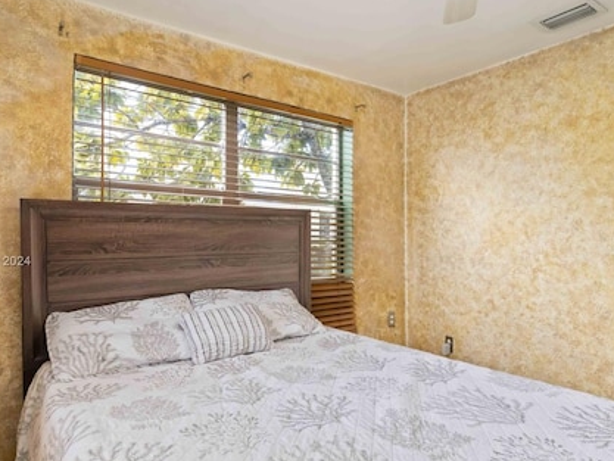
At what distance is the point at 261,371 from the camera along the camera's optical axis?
1786mm

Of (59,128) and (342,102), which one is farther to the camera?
(342,102)

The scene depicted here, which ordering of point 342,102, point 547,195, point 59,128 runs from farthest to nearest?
1. point 342,102
2. point 547,195
3. point 59,128

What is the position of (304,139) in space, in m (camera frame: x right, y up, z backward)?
(-0.02, 0.64, -3.14)

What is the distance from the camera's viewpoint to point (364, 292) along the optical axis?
10.9 ft

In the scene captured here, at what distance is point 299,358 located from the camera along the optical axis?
6.50 feet

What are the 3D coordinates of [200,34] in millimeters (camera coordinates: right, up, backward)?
(-614, 1131, -2642)

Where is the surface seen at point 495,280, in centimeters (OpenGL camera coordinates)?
(132, -36, -301)

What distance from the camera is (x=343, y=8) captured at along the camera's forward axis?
234 cm

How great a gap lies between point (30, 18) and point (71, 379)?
67.0 inches

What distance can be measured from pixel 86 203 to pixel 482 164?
2.54 m

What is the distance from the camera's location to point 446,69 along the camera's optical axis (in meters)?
3.15

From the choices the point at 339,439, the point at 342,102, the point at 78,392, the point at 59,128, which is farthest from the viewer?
the point at 342,102

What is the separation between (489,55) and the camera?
9.57 feet

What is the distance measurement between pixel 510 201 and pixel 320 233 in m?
1.32

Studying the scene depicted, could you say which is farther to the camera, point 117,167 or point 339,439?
point 117,167

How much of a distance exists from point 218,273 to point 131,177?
70cm

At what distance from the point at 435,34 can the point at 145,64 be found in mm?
1659

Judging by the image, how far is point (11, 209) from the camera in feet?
6.79

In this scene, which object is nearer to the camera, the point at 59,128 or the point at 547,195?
the point at 59,128

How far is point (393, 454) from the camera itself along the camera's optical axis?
1.07 metres

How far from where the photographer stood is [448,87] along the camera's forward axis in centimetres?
337

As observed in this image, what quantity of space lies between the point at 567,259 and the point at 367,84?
6.22ft
